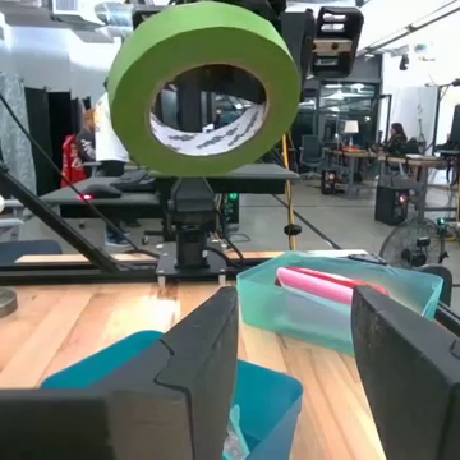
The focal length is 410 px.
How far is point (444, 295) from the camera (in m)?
0.700
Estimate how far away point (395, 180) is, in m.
4.735
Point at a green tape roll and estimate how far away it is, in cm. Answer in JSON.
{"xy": [199, 33], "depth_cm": 22.2}
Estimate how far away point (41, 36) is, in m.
4.921
